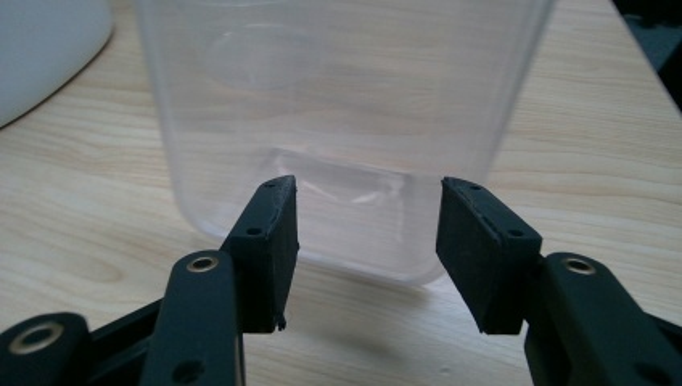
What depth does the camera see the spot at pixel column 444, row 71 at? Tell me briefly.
Somewhere near 24.9 cm.
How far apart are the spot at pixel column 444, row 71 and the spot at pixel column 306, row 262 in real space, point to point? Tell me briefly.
Roughly 17.6 cm in a straight line.
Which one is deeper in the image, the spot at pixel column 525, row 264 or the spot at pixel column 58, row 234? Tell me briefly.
The spot at pixel column 58, row 234, by depth.
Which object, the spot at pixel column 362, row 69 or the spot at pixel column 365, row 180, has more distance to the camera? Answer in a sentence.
The spot at pixel column 362, row 69 is the farther one.
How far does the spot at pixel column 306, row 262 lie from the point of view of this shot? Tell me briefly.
About 15.3 cm from the camera.
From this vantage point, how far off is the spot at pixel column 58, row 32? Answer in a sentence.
It's about 21.7 cm away.
